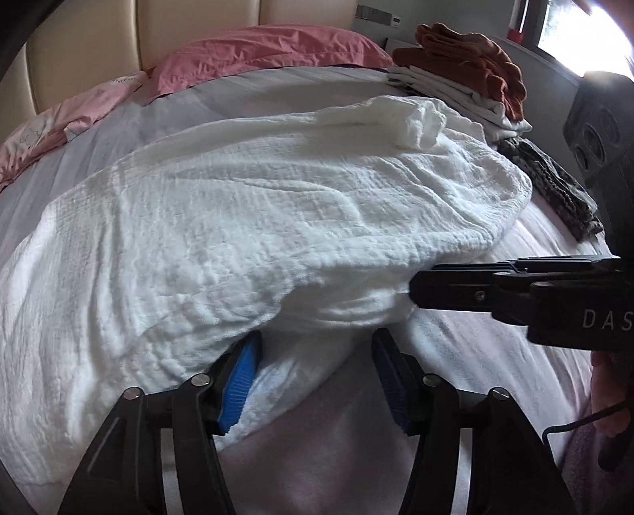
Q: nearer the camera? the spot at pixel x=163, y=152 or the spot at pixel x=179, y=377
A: The spot at pixel x=179, y=377 is closer to the camera.
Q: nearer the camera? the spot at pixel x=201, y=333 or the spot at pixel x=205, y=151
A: The spot at pixel x=201, y=333 is closer to the camera.
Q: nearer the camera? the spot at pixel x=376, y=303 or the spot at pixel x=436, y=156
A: The spot at pixel x=376, y=303 is closer to the camera.
